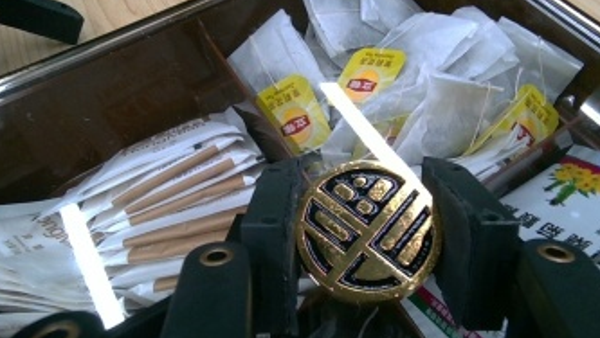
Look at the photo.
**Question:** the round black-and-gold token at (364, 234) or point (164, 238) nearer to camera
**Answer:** round black-and-gold token at (364, 234)

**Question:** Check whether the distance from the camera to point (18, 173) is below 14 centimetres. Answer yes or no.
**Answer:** no

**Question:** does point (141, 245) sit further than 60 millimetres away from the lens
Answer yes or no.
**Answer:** yes

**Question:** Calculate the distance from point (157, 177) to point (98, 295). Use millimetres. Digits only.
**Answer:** 47

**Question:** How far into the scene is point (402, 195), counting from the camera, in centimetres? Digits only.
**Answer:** 8.5

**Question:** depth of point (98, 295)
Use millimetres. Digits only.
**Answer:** 121

